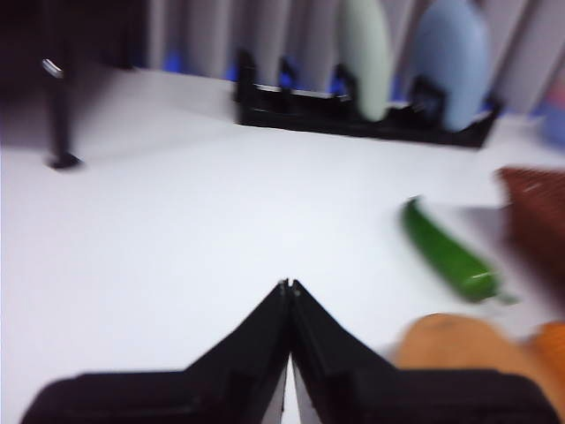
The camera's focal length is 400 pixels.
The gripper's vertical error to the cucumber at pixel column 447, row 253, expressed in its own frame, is 8 cm down.
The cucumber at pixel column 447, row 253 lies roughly 25 cm from the fingertips.
